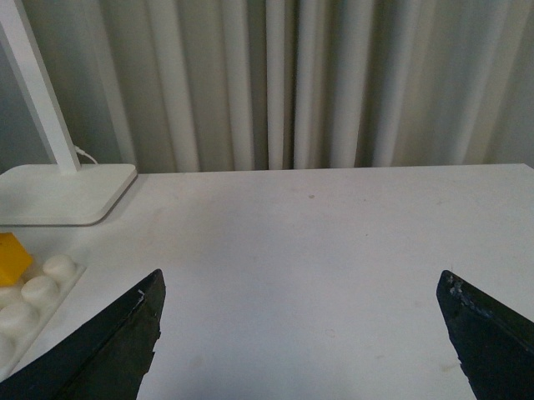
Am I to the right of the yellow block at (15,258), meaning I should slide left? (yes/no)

Yes

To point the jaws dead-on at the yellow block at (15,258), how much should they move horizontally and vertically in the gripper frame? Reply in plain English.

The sideways and vertical offset from the gripper's axis to the yellow block at (15,258) is 236 mm left and 122 mm down.

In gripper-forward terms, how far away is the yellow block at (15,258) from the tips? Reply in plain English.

Ignoring sideways offset, the yellow block at (15,258) is ahead of the fingertips along the gripper's axis by 156 mm.

